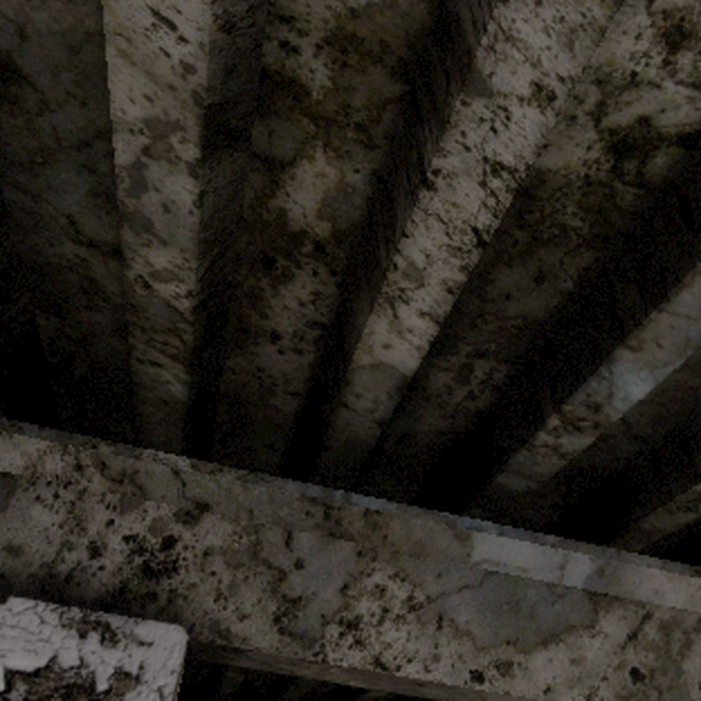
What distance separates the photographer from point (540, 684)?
192 centimetres

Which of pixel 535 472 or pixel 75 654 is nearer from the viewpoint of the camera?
pixel 75 654

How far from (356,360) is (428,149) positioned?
2.04 feet

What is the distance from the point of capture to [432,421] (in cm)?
220

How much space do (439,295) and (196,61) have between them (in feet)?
2.06

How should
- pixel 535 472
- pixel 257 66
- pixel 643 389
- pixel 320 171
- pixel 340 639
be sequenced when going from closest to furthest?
pixel 257 66 → pixel 320 171 → pixel 643 389 → pixel 340 639 → pixel 535 472

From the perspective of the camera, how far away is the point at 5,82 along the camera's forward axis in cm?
140

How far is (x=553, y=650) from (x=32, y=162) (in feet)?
5.82

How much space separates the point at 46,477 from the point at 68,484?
0.06 metres

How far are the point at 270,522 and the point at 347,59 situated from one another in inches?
46.1

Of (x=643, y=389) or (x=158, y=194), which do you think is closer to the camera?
(x=158, y=194)

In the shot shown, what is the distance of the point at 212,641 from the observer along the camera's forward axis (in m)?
1.82

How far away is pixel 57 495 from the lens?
184cm

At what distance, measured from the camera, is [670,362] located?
1.52 meters

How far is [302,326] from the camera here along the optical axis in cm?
190

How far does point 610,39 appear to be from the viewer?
1.14 metres

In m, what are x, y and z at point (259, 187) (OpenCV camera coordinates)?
(-0.19, -0.34, 1.52)

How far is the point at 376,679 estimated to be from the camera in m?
1.95

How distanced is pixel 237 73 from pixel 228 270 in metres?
0.57

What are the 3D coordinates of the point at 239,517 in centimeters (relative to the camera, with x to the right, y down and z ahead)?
(-29, 44, 189)

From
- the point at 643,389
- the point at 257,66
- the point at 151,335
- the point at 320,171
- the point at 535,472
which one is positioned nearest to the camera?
the point at 257,66

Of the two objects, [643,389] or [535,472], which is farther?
[535,472]

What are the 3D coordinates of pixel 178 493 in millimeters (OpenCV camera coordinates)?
(-437, 370, 1868)
